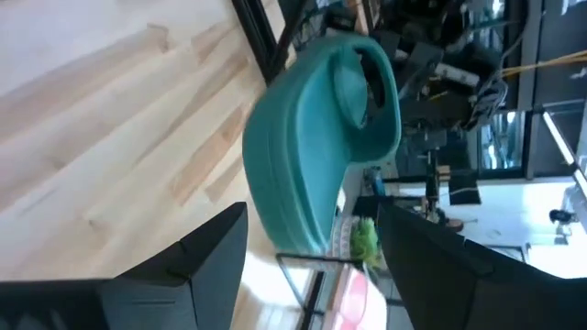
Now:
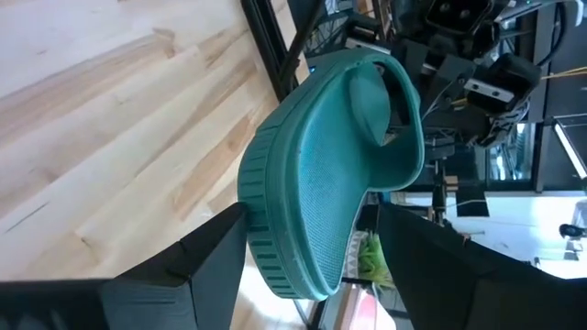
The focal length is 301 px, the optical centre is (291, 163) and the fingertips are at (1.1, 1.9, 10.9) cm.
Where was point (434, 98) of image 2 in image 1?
[406, 82]
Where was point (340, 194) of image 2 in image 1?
[327, 171]
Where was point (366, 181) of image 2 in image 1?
[348, 157]
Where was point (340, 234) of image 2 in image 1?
[327, 207]
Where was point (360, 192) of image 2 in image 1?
[344, 167]
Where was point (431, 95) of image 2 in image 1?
[404, 79]
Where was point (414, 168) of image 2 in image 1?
[391, 143]
